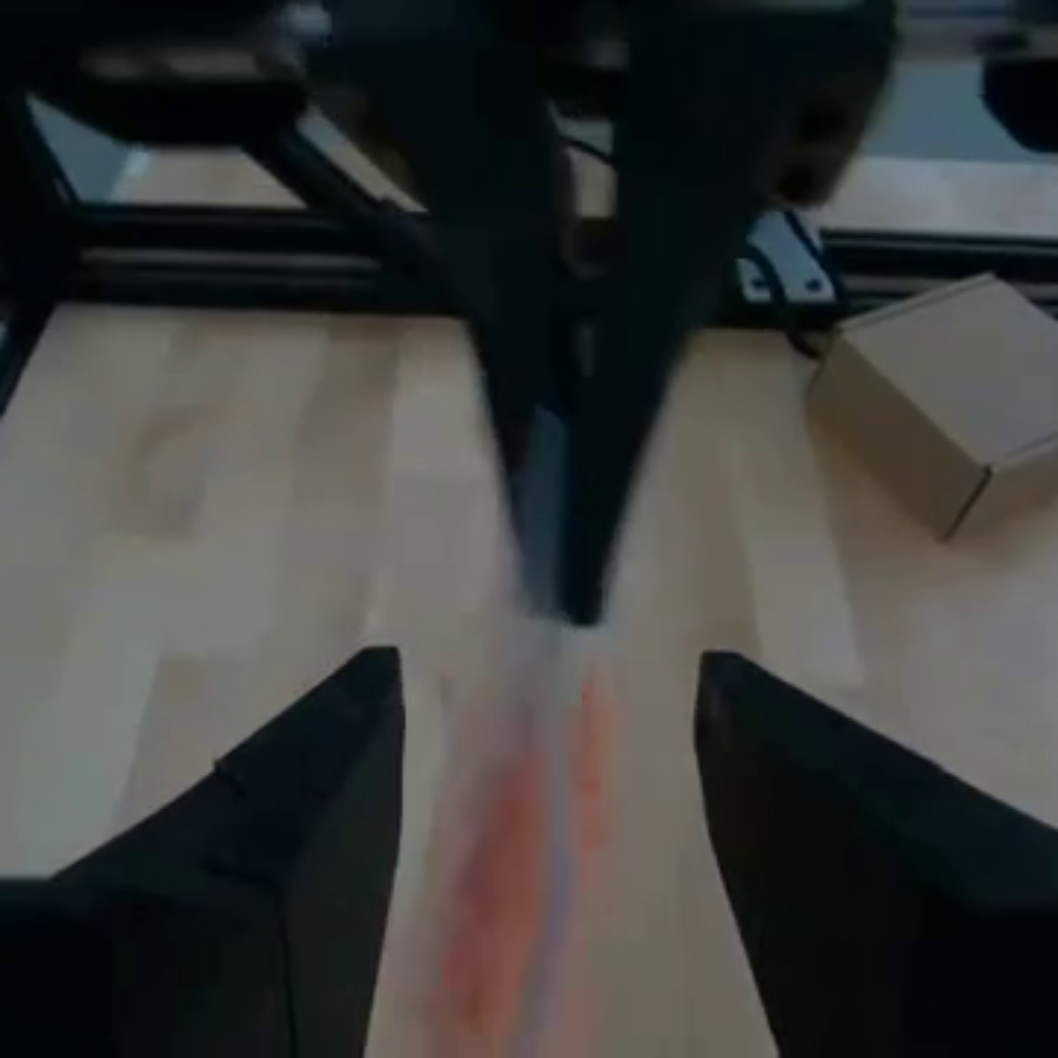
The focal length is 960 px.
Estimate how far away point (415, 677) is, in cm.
40.3
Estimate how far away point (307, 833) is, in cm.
6.7
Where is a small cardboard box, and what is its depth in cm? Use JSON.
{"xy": [971, 398], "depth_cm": 43.4}
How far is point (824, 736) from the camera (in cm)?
8.1
